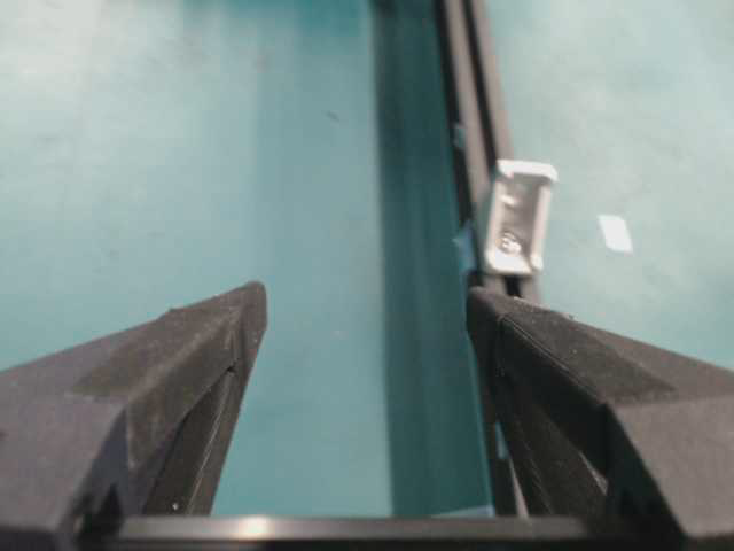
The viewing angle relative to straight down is 36°.
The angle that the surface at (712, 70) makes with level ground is 0°.
